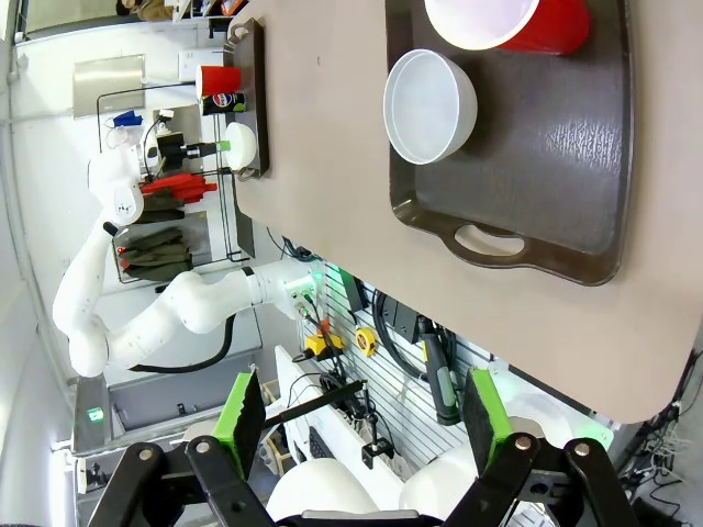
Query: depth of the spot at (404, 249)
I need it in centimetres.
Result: 52.3 centimetres.
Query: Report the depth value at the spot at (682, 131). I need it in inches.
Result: 7.9 inches.
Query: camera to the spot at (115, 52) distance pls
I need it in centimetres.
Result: 296.6 centimetres.
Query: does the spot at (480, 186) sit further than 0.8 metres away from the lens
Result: No.
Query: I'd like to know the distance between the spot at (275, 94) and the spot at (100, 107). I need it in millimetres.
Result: 3521 millimetres.
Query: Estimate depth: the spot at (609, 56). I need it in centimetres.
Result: 23.0 centimetres.
